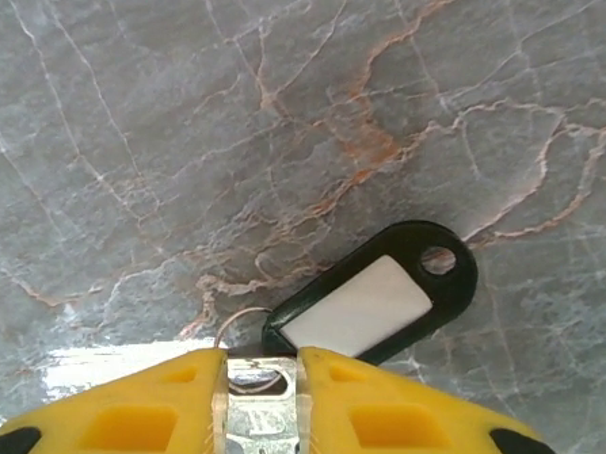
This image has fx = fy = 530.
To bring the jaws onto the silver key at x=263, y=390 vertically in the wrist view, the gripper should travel 0.02 metres down.
